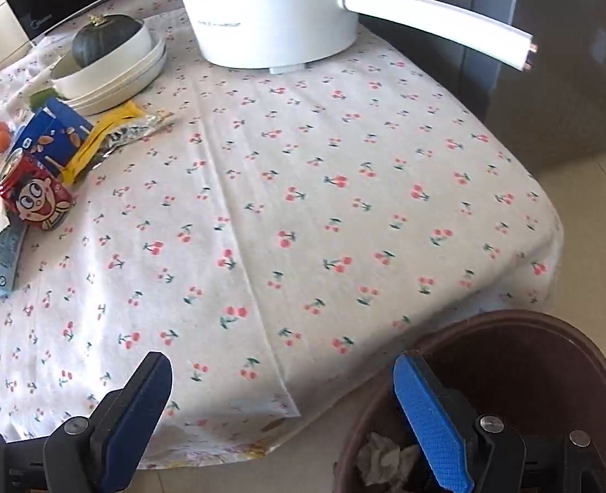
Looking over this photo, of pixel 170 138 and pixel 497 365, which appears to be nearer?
pixel 497 365

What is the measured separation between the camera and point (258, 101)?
337mm

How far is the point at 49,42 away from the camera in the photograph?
39.6cm

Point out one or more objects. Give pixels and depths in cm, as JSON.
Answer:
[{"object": "brown bin", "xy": [558, 347], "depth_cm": 21.7}]

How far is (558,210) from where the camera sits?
572 mm

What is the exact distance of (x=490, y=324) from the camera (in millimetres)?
224

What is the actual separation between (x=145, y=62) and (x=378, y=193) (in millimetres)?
330

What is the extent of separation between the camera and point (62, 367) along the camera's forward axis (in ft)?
0.682

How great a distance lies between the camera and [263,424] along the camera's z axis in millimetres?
273

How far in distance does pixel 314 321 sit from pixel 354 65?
312mm

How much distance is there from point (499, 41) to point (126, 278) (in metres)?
0.382

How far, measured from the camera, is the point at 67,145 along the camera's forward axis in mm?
296

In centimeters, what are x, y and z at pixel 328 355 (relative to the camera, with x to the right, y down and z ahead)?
(1.6, 6.5, 19.6)

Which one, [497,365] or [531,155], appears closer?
[497,365]

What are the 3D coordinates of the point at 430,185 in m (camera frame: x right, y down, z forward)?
(0.102, -0.049, 0.255)

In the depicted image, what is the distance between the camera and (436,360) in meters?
0.227

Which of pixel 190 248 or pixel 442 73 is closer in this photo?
pixel 190 248

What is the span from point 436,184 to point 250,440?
286mm
